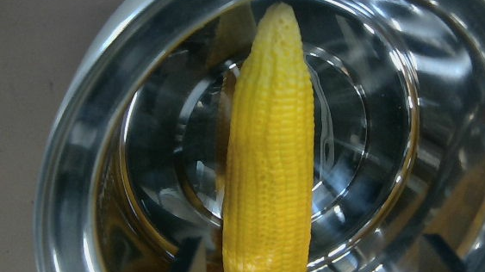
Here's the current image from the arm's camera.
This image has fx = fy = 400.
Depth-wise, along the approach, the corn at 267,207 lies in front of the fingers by 0.059 m.
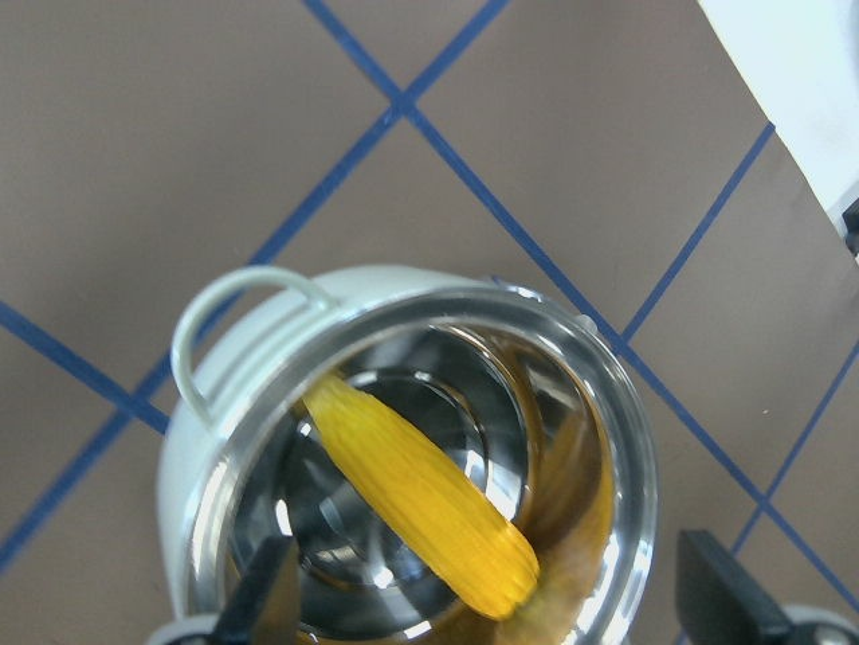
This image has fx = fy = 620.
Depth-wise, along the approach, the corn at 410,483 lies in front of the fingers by 0.155 m.
